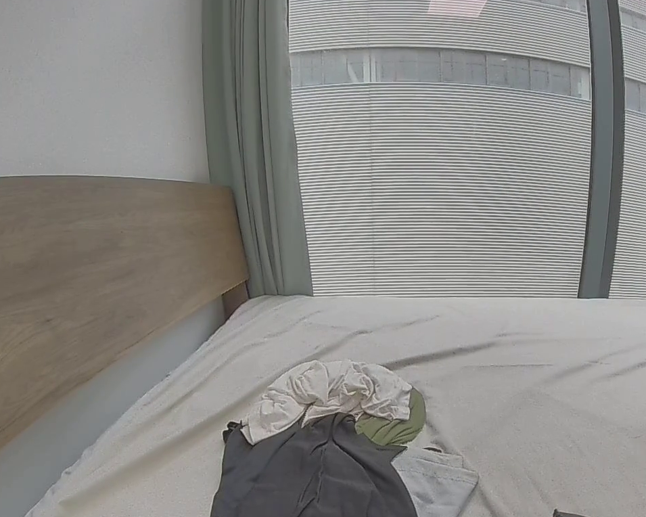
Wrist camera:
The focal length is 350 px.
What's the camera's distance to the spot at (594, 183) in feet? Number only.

4.4

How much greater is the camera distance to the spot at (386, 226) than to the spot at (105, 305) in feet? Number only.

2.8

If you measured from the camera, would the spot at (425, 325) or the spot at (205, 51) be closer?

spot at (425, 325)

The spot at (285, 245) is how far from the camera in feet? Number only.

4.8

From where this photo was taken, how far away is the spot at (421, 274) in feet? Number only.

5.0

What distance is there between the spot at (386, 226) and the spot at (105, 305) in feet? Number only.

3.7

